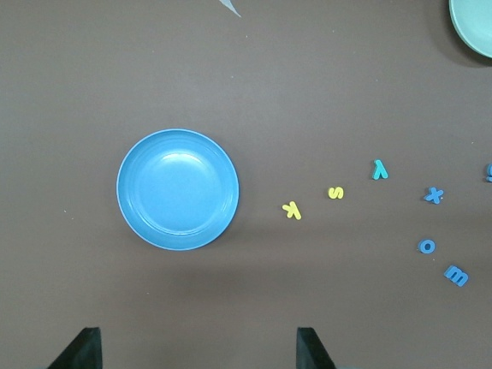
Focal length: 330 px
the blue plate at column 177, row 177 measured width - 19.6 centimeters
the blue plate at column 177, row 177 range from camera - 54.9 centimeters
